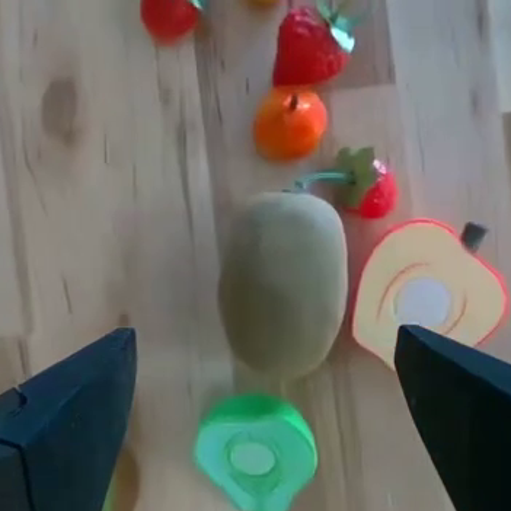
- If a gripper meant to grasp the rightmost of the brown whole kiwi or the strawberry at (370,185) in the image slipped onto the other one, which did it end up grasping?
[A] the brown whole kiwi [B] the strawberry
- [A] the brown whole kiwi
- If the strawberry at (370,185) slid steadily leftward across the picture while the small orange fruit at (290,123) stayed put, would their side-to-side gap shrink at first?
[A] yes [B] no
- [A] yes
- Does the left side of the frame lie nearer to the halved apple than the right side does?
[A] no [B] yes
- [A] no
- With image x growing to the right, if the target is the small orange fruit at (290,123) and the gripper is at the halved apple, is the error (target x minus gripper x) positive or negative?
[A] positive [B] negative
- [B] negative
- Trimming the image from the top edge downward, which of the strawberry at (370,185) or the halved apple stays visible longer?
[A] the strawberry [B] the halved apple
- [B] the halved apple
